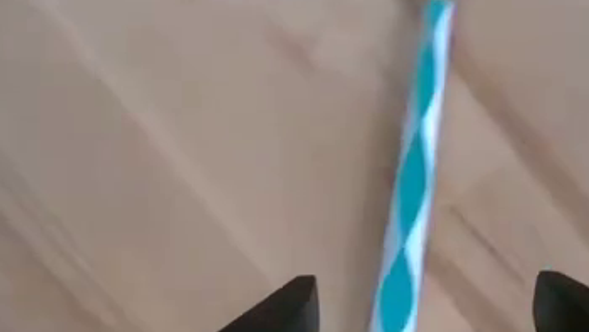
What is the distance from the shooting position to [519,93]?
15.0 cm

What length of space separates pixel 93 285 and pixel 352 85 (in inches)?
4.55

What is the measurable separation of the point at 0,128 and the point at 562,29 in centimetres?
18.5

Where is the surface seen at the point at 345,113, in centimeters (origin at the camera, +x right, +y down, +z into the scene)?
(1.6, -1.6, 16.7)

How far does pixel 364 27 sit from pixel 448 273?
0.078m

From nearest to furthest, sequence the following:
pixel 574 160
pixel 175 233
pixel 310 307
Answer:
1. pixel 310 307
2. pixel 574 160
3. pixel 175 233

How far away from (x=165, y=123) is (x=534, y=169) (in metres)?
0.116

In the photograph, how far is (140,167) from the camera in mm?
190

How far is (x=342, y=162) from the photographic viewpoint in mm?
169

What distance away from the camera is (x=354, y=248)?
0.171m

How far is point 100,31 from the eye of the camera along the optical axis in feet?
0.615

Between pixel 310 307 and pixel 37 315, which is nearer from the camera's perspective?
pixel 310 307

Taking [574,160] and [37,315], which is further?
[37,315]

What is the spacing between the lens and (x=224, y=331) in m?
0.080

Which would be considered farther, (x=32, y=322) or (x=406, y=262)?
(x=32, y=322)

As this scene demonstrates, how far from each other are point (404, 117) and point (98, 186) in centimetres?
10.6

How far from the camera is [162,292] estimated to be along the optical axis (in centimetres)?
19.4

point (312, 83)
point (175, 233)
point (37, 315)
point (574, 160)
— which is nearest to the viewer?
point (574, 160)

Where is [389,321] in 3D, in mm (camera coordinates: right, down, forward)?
(29, 47, 161)

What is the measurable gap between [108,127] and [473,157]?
11.9 cm

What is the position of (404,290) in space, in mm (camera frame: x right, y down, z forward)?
(33, 37, 159)

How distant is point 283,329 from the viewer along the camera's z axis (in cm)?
7.9

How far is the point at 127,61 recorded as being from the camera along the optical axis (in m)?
0.186
